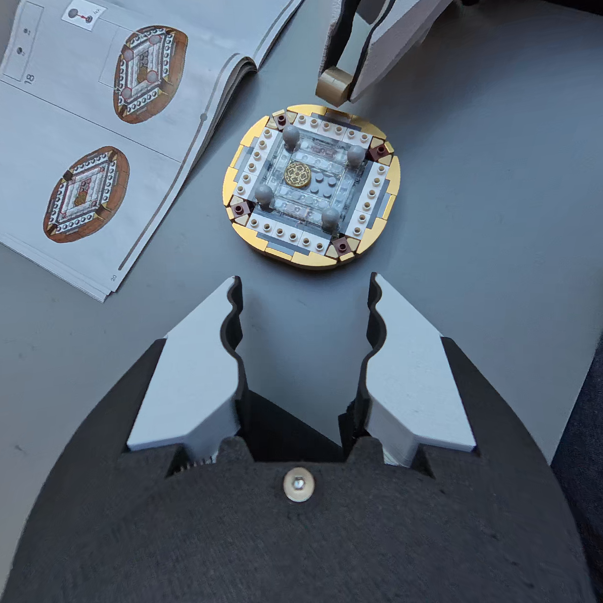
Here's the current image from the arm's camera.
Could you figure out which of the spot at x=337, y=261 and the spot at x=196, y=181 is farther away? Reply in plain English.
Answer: The spot at x=196, y=181.
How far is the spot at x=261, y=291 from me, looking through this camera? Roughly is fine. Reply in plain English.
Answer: Its depth is about 16 cm.
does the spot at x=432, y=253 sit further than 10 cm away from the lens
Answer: Yes.
